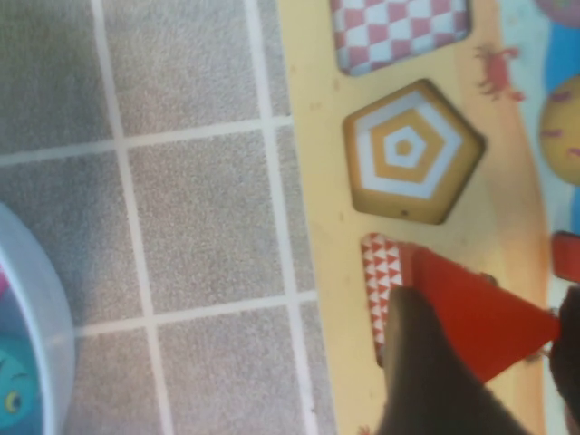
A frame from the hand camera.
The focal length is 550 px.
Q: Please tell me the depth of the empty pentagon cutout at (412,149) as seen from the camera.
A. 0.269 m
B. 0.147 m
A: B
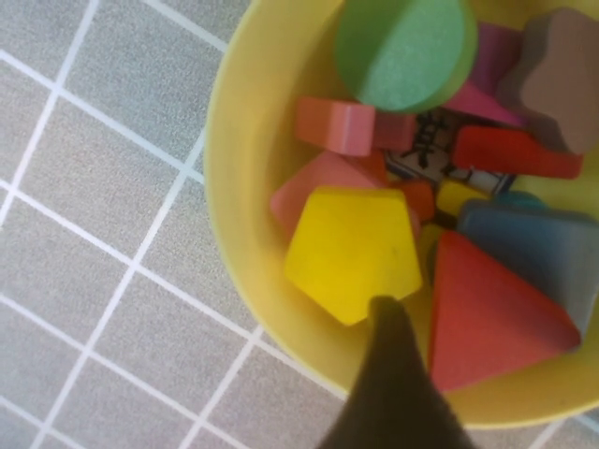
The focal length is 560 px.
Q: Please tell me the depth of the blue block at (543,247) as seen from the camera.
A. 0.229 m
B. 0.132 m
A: B
